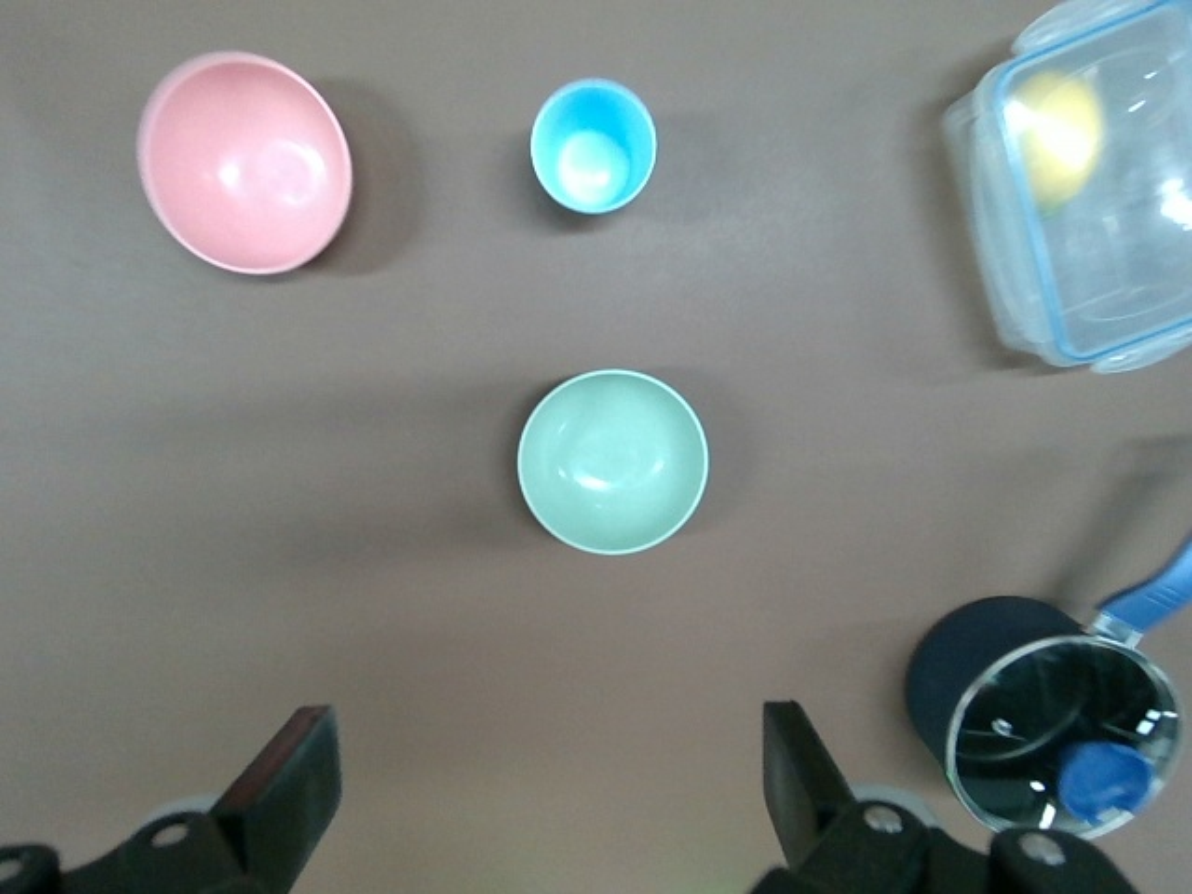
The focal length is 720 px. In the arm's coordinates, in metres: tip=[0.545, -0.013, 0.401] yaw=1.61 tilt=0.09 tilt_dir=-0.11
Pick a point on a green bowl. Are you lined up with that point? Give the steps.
Green bowl: pixel (615, 447)
Going straight down, the gripper lands at: (587, 426)
Error right in the picture ≈ 0.020 m
Error up in the picture ≈ -0.017 m
Picture right, in the arm's axes = (cos(yaw), sin(yaw)) = (cos(1.61), sin(1.61)) = (-0.039, 0.999)
Picture up, in the arm's axes = (-sin(yaw), cos(yaw)) = (-0.999, -0.039)
Move = error right × picture right + error up × picture up = 0.020 × (-0.039, 0.999) + (-0.017) × (-0.999, -0.039) = (0.016, 0.021) m
Goal = tip + move = (0.545, -0.013) + (0.016, 0.021) = (0.561, 0.008) m
Length of the move = √(0.016² + 0.021²) = 0.026 m
Lined up (within 0.02 m)? 0.026 ≥ 0.02, so no
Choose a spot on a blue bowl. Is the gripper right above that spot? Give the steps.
Blue bowl: pixel (593, 140)
Going straight down, the gripper lands at: (587, 426)
Error right in the picture ≈ 0.007 m
Error up in the picture ≈ 0.202 m
Picture right, in the arm's axes = (cos(yaw), sin(yaw)) = (cos(1.61), sin(1.61)) = (-0.039, 0.999)
Picture up, in the arm's axes = (-sin(yaw), cos(yaw)) = (-0.999, -0.039)
Move = error right × picture right + error up × picture up = 0.007 × (-0.039, 0.999) + 0.202 × (-0.999, -0.039) = (-0.202, -0.001) m
Goal = tip + move = (0.545, -0.013) + (-0.202, -0.001) = (0.343, -0.014) m
Length of the move = √((-0.202)² + (-0.001)²) = 0.202 m
Lined up (within 0.02 m)? 0.202 ≥ 0.02, so no
